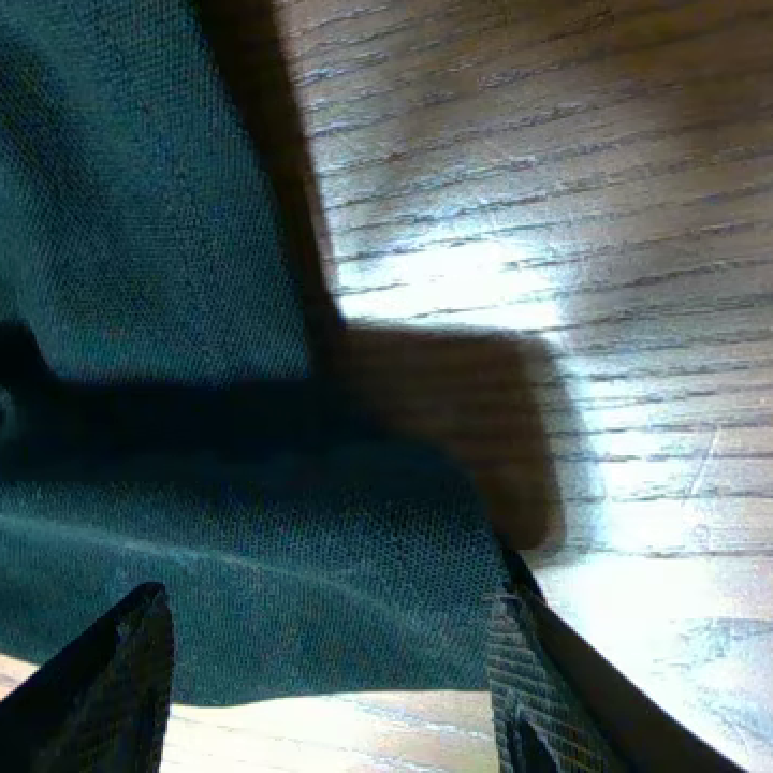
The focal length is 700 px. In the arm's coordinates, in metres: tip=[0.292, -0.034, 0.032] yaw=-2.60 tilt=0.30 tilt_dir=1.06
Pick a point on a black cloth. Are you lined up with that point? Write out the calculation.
Black cloth: pixel (1, 419)
Where the gripper would land: (378, 486)
Offset right in the image ≈ -0.084 m
Offset up in the image ≈ -0.007 m, after correcting for the viewing angle (in raw pixels, the point is above the landing spot)
Image right, in the arm's axes = (cos(yaw), sin(yaw)) = (cos(-2.60), sin(-2.60)) = (-0.857, -0.516)
Image up, in the arm's axes = (-sin(yaw), cos(yaw)) = (0.516, -0.857)
Move = offset right × image right + offset up × image up = -0.084 × (-0.857, -0.516) + (-0.007) × (0.516, -0.857) = (0.068, 0.049) m
New position = tip + move = (0.292, -0.034) + (0.068, 0.049) = (0.360, 0.015) m
Distance to move = √(0.068² + 0.049²) = 0.084 m
Lined up (within 0.02 m)? 0.084 ≥ 0.02, so no
